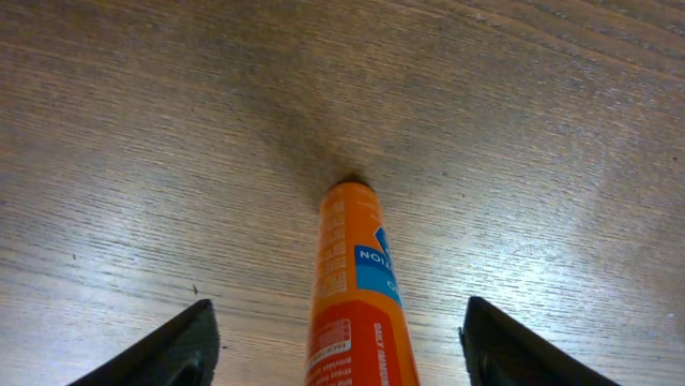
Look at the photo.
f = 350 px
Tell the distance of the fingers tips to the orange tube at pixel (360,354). Approximately 2.0 cm.
